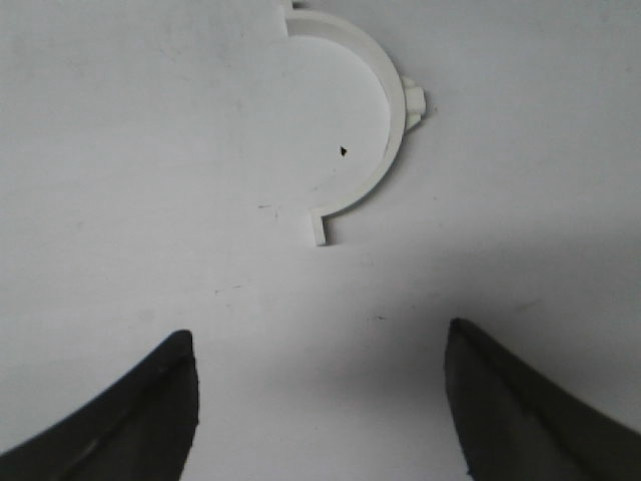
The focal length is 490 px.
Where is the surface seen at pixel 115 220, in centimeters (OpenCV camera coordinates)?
(-12.1, -0.5, 29.7)

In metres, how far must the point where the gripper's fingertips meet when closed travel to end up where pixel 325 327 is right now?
0.174

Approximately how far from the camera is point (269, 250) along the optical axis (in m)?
0.294

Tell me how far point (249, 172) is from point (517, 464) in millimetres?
241

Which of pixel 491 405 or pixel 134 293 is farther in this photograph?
pixel 134 293

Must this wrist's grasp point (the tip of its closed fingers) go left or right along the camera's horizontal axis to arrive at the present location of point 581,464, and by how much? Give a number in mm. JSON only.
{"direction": "right", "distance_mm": 30}

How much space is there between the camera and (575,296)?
28.8cm

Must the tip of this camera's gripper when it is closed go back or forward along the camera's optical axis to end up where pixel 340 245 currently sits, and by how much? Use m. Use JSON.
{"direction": "forward", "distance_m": 0.177}

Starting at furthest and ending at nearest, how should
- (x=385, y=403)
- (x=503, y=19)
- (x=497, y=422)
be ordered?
(x=503, y=19) > (x=385, y=403) > (x=497, y=422)

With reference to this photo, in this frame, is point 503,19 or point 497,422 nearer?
point 497,422

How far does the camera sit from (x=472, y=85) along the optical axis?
0.988 ft

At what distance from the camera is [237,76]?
0.305 metres

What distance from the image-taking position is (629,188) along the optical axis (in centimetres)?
29.4

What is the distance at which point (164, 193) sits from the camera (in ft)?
0.978

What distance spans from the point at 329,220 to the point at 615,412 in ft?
0.640

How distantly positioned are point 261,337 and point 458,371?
0.639 feet

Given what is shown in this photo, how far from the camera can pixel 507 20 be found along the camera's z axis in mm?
305

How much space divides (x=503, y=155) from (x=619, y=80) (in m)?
0.085

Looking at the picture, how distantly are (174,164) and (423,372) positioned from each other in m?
0.191

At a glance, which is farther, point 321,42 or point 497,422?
point 321,42

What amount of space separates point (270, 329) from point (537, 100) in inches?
8.27

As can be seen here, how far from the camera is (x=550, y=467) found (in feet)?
0.226

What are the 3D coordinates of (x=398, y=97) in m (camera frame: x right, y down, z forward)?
(0.047, -0.076, 0.285)

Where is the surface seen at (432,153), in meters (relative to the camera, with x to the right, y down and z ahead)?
(0.069, -0.045, 0.297)

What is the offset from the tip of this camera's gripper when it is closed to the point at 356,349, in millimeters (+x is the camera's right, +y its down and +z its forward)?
(20, 38, 170)

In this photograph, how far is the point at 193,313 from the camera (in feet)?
0.954

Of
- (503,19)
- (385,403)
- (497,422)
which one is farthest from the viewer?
(503,19)
